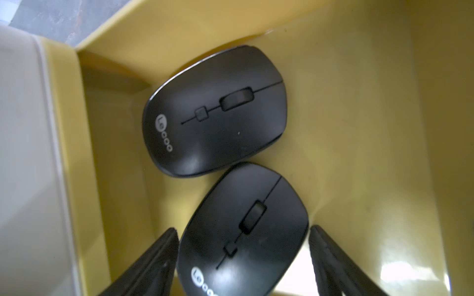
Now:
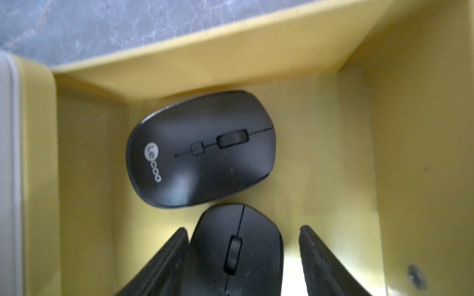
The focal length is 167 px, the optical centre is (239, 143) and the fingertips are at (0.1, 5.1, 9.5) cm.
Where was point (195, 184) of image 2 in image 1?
[204, 151]
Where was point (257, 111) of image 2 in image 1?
[262, 65]
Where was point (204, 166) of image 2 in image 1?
[211, 132]
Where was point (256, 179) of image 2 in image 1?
[268, 141]
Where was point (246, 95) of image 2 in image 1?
[249, 49]
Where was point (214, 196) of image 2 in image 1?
[225, 162]
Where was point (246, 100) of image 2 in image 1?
[250, 55]
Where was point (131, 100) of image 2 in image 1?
[154, 78]
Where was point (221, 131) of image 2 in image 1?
[224, 92]
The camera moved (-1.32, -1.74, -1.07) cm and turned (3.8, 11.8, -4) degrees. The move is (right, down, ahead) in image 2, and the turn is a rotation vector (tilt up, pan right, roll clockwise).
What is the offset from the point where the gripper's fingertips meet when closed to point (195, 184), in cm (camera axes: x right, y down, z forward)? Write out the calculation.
Match in image 1: (204, 151)
Lens distortion: small
With the camera's turn undone = (204, 151) rotated by (-3.8, -11.8, 4) degrees = (165, 159)
Parallax in x = 165 - 195 = -30 px
Pixels from centre = 165 - 239 = -74 px
Depth = (focal length * move right - pixels from centre * move ahead) / parallax = (167 * (-1.32) - (-74) * (-1.07)) / (-30) = (-220.44 - 79.18) / (-30) = -299.62 / (-30) = 10.0 cm
Right of the camera ≈ -2.7 cm
Down from the camera ≈ 2.3 cm
From the fingertips = (right, down, depth) - fingertips = (-2.7, 2.3, 10.0) - (0.1, 5.1, 9.5) = (-2.8, -2.8, 0.5) cm
Is that point where the fingertips would close? no
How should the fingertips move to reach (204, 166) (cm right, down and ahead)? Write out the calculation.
Match in image 1: (211, 132)
Lens distortion: small
With the camera's turn undone = (211, 132) rotated by (-3.8, -11.8, 4) degrees = (174, 140)
Parallax in x = 174 - 204 = -30 px
Pixels from centre = 174 - 239 = -65 px
Depth = (focal length * move right - pixels from centre * move ahead) / parallax = (167 * (-1.32) - (-65) * (-1.07)) / (-30) = (-220.44 - 69.55) / (-30) = -289.99 / (-30) = 9.7 cm
Right of the camera = (x - centre x) * depth / focal length = (204 - 239) * 9.7 / 167 = -2.0 cm
Down from the camera = (y - centre y) * depth / focal length = (166 - 143) * 9.7 / 167 = 1.3 cm
From the fingertips = (right, down, depth) - fingertips = (-2.0, 1.3, 9.7) - (0.1, 5.1, 9.5) = (-2.1, -3.8, 0.2) cm
Is that point where the fingertips would close? no
